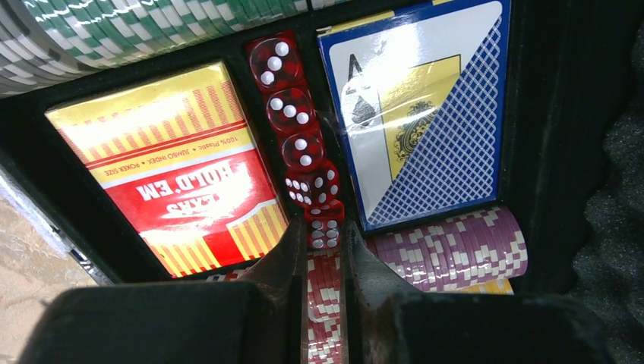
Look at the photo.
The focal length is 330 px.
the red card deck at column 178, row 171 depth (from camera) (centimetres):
13.0
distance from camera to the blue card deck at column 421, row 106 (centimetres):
12.5
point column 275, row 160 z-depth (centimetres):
14.0
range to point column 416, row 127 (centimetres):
13.0
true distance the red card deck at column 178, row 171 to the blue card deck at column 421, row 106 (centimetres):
9.8
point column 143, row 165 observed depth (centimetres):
12.7
